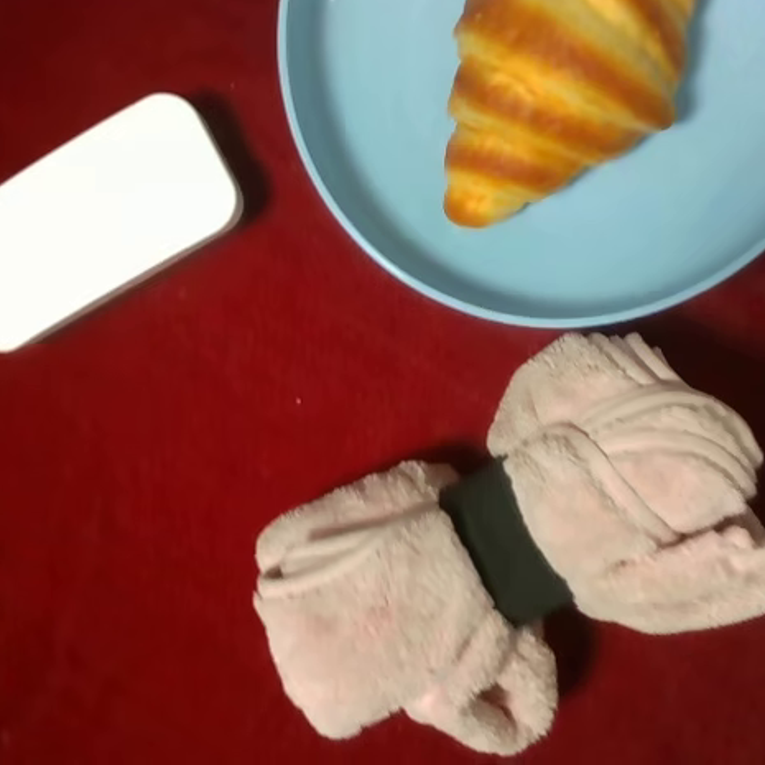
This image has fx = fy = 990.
[INFO] measured fingertip distance to the croissant near (570, 58): 26 centimeters.
[INFO] the plate near (676, 214) forward offset from fingertips along the tool axis: 28 centimeters.
[INFO] the plate near (676, 214) L-R distance from jaws: 12 centimeters to the right.
